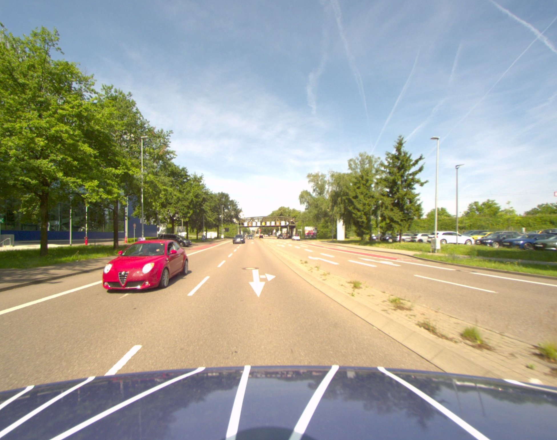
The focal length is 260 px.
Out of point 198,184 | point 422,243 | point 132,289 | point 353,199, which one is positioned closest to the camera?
point 132,289

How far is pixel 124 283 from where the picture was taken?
6.37 metres

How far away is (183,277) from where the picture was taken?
31.2ft

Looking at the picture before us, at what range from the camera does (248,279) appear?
9.44 meters

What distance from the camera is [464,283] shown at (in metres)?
9.79

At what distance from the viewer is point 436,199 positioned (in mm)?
24785

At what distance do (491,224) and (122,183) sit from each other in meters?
79.4

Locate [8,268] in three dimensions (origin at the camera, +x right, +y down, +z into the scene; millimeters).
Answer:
(-11955, 2139, 10027)

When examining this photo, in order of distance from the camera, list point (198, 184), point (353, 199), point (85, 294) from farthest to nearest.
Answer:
point (198, 184) > point (353, 199) > point (85, 294)

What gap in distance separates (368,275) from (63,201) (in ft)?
73.7

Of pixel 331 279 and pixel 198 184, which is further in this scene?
pixel 198 184

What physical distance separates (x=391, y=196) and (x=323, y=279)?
30291 millimetres

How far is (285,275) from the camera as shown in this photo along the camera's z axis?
1037 centimetres

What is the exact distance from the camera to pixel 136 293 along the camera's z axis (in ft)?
20.9

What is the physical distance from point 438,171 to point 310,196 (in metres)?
47.6

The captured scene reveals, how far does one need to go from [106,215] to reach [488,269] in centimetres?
3058

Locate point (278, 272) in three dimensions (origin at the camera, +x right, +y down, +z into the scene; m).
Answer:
(-0.08, 2.29, 11.28)

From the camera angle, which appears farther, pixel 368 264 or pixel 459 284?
pixel 368 264

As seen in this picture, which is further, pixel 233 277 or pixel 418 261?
pixel 418 261

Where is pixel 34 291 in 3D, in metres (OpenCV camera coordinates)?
(-7.65, 2.23, 7.16)

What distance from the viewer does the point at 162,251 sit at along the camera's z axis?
8.56 m

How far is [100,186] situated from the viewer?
16.0 metres

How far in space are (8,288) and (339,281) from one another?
1040cm
